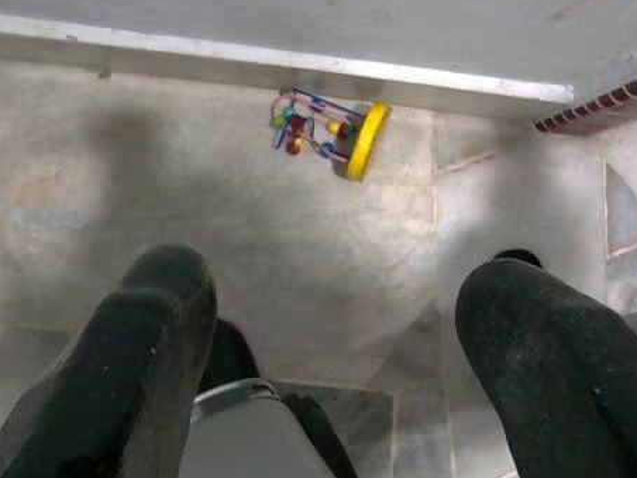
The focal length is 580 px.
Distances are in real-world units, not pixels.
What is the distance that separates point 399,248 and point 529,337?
575mm

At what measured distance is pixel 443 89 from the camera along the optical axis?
23.04 inches

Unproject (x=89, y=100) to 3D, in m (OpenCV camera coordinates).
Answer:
(-0.251, -0.151, 0.616)

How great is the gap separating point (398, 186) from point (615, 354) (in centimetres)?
59.2

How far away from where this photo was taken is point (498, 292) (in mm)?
94

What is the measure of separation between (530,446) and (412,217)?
0.581 m

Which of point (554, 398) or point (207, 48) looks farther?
point (207, 48)

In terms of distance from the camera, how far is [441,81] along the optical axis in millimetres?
570

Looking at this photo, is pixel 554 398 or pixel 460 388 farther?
pixel 460 388

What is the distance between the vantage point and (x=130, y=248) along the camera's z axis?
0.621m

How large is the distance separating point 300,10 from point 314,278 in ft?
0.974

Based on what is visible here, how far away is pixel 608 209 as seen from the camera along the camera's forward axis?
682 millimetres

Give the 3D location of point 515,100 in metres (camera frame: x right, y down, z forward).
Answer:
(0.202, -0.142, 0.595)

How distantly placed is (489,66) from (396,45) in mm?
98

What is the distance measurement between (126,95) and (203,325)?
0.586 metres

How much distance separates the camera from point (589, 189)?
0.679 m

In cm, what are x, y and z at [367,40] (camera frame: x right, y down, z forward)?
(4.2, -17.2, 49.8)

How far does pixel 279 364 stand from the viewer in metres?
0.637

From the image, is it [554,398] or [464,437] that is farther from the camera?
[464,437]

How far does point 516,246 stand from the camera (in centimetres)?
67.0

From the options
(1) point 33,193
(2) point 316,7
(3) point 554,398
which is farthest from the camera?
(1) point 33,193

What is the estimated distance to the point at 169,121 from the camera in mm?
625

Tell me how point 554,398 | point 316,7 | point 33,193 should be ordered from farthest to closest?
1. point 33,193
2. point 316,7
3. point 554,398
